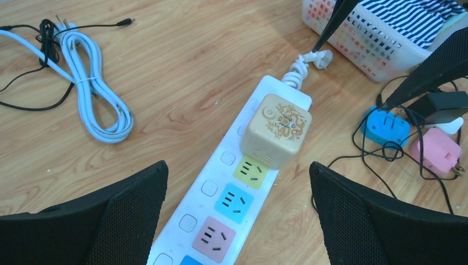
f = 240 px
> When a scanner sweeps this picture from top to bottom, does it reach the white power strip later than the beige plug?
yes
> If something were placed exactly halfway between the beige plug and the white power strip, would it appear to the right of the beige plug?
no
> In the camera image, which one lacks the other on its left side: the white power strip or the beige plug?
the white power strip
